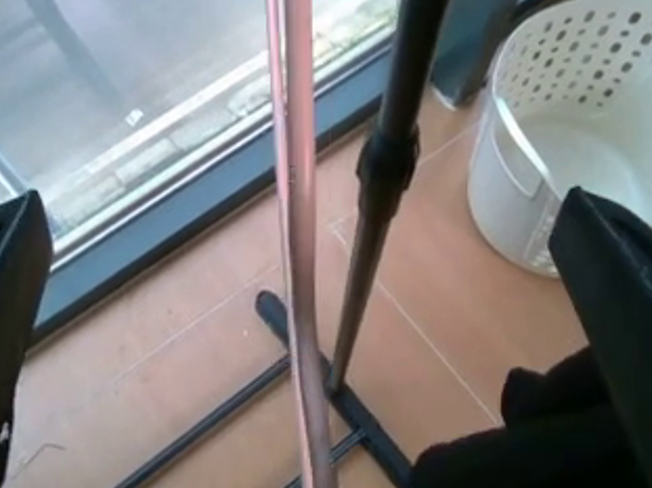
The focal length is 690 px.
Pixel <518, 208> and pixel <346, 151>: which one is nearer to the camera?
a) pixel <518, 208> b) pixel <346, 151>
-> a)
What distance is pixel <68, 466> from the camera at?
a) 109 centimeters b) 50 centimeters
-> a)
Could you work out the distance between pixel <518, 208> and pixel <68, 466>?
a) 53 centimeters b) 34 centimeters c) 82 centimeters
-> c)
